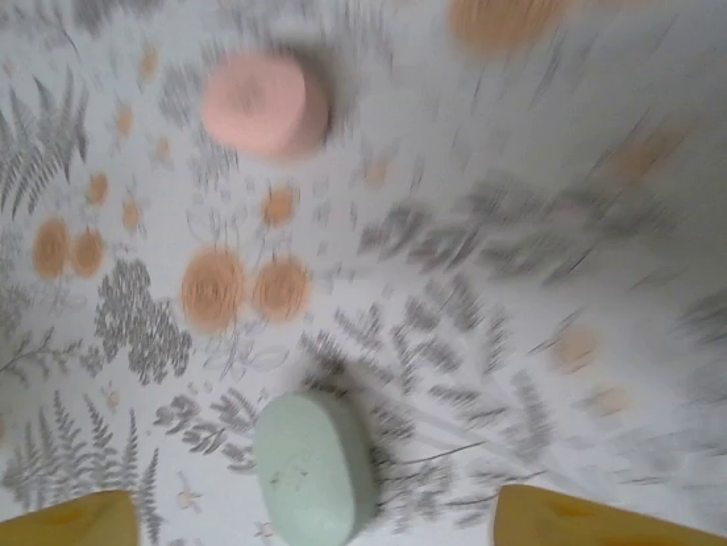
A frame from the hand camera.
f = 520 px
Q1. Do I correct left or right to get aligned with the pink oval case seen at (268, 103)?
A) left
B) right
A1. A

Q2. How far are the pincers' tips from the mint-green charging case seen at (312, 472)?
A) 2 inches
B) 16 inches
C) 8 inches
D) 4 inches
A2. D

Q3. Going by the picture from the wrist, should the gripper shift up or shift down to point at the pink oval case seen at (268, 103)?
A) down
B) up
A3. B

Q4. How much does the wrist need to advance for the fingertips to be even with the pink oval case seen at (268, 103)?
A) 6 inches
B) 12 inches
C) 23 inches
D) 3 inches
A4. A

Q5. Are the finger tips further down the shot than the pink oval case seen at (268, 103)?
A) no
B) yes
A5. B

